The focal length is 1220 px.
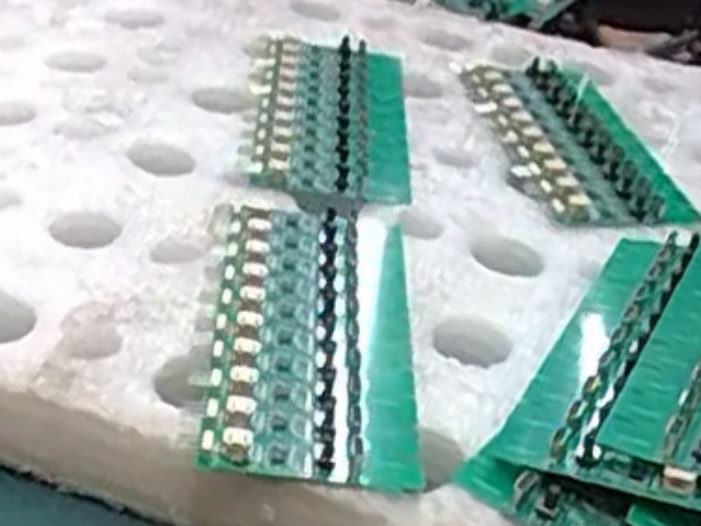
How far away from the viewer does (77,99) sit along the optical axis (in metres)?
0.51

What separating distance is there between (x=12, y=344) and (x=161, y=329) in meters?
0.05

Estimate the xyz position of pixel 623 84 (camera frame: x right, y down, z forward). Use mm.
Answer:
(129, -84, 591)

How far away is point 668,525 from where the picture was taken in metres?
0.32

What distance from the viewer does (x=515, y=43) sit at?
613 millimetres

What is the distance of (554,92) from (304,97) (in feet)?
0.38

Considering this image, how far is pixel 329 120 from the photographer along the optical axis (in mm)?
513

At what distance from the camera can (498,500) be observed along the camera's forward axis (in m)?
0.34

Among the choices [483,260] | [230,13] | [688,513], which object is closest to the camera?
[688,513]

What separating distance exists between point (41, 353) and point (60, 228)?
0.08 metres

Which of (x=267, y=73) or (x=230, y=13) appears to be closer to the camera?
(x=267, y=73)

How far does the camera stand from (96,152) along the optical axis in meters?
0.47

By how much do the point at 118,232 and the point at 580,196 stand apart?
0.18 metres

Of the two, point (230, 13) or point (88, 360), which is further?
point (230, 13)

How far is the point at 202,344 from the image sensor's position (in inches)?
14.67

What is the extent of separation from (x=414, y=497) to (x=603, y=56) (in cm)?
35.0

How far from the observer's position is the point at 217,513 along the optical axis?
345mm

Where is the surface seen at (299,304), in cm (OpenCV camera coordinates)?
(-1.7, 1.4, 39.6)

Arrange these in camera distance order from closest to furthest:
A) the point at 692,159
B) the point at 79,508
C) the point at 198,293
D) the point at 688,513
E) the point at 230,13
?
the point at 688,513, the point at 79,508, the point at 198,293, the point at 692,159, the point at 230,13

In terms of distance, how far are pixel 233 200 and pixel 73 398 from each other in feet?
0.39

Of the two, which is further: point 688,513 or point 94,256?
point 94,256

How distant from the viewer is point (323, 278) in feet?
1.34

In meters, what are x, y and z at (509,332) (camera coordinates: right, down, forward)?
(0.052, 0.023, 0.406)
